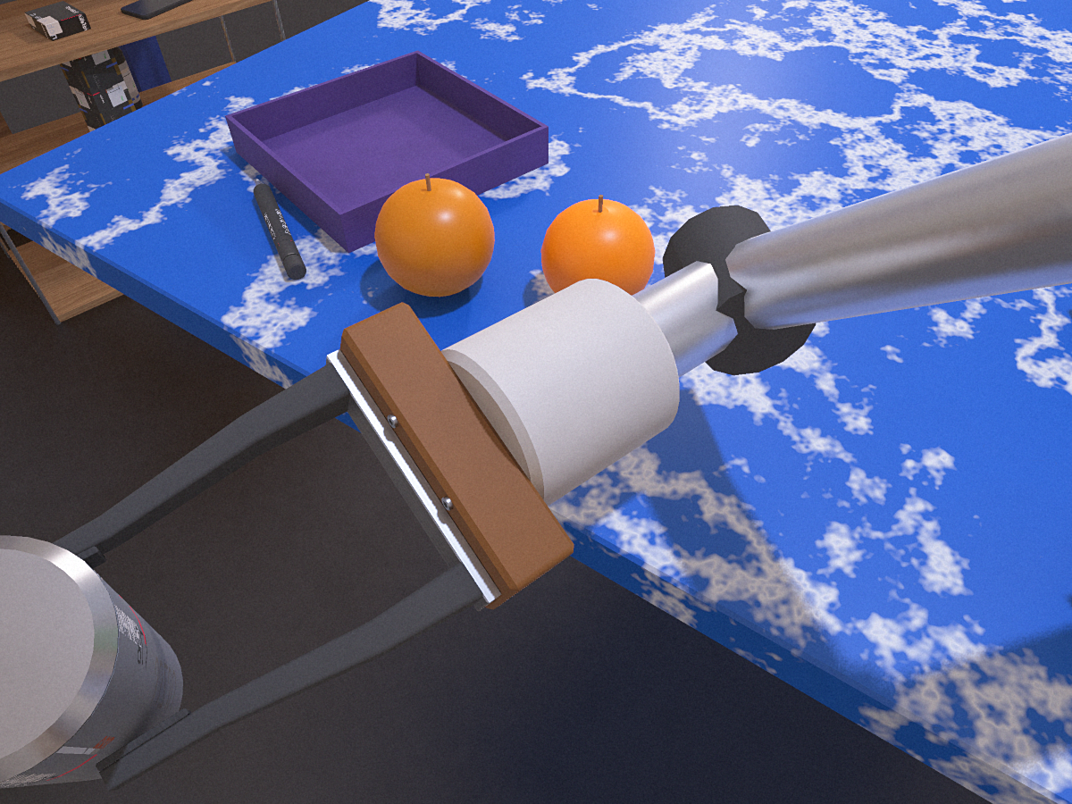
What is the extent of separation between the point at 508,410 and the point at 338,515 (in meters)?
1.07

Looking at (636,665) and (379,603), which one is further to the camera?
(379,603)

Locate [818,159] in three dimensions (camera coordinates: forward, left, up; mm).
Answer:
(605, -216, 185)

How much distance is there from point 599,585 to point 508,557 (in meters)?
0.96

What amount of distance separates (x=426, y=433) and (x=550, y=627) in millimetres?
926

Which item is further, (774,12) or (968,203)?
(774,12)

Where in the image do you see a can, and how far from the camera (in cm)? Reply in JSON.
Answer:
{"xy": [72, 667], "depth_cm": 17.2}

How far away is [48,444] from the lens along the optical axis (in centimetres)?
138.3

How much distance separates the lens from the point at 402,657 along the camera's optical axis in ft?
3.64

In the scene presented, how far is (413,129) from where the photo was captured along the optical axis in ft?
2.09

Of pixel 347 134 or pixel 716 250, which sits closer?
pixel 716 250

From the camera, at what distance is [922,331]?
0.47m

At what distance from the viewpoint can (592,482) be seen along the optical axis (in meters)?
0.40

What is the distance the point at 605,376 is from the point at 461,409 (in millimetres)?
52

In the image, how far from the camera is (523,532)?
0.860 feet

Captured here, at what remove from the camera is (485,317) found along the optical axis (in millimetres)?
486

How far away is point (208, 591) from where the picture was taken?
3.880 ft

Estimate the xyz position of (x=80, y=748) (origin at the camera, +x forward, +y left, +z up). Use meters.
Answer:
(0.185, 0.106, -0.080)
